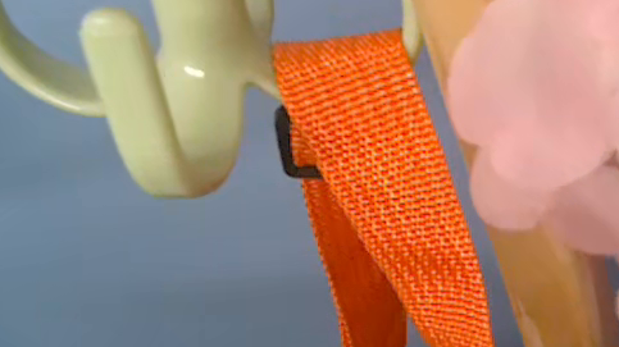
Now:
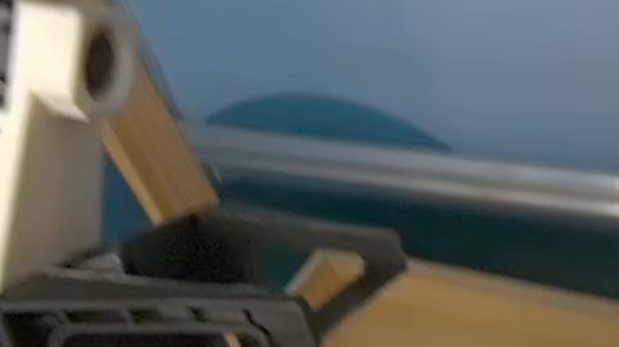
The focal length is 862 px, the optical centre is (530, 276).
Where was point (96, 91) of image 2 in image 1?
moved
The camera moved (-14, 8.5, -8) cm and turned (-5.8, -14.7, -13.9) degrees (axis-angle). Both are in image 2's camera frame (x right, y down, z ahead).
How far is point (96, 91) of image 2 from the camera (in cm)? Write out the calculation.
In image 1: it moved, so can't triangulate
Depth by eye ~ 28.1 cm
